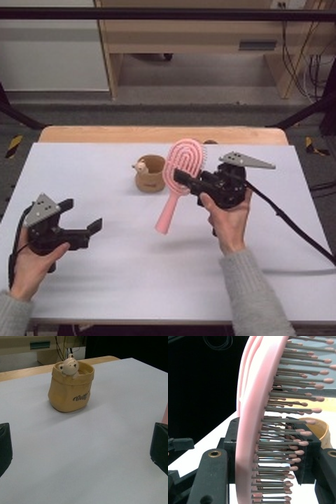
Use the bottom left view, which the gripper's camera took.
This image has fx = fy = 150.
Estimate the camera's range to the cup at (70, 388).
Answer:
~26.6 cm
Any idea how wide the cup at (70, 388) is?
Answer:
~7.5 cm
